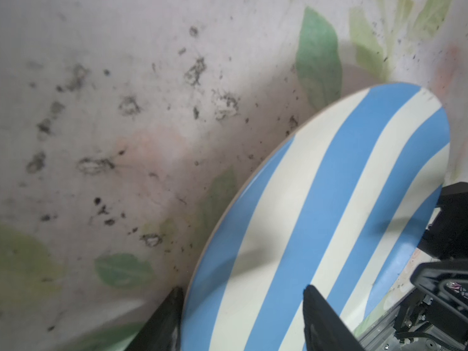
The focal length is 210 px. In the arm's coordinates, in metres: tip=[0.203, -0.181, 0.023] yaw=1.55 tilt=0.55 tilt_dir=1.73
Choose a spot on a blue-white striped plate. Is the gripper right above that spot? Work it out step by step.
Blue-white striped plate: at (324, 222)
Where the gripper would land: (239, 289)
Offset right in the picture ≈ 0.055 m
Offset up in the picture ≈ 0.018 m
Picture right, in the arm's axes = (cos(yaw), sin(yaw)) = (cos(1.55), sin(1.55)) = (0.021, 1.000)
Picture up, in the arm's axes = (-sin(yaw), cos(yaw)) = (-1.000, 0.021)
Move = offset right * picture right + offset up * picture up = 0.055 * (0.021, 1.000) + 0.018 * (-1.000, 0.021) = (-0.017, 0.055) m
New position = tip + move = (0.203, -0.181) + (-0.017, 0.055) = (0.186, -0.126) m
Distance to move = sqrt((-0.017)^2 + 0.055^2) = 0.058 m
Lined up (within 0.02 m)? 0.058 >= 0.02, so no
